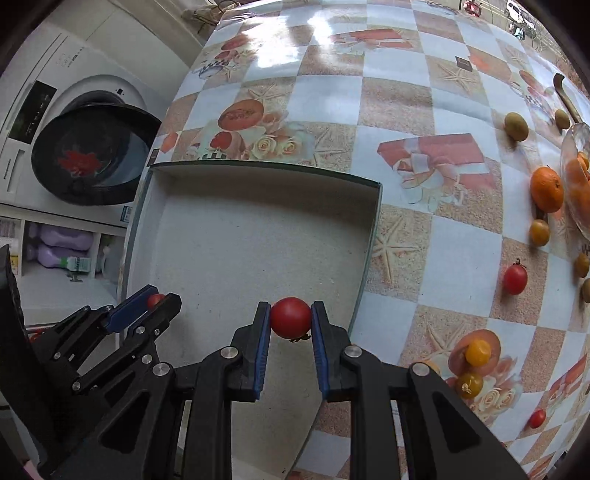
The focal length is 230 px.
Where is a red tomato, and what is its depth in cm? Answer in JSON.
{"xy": [290, 314], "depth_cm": 10.8}
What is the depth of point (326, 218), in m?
0.16
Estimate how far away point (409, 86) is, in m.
0.14
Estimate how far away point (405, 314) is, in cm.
13.8
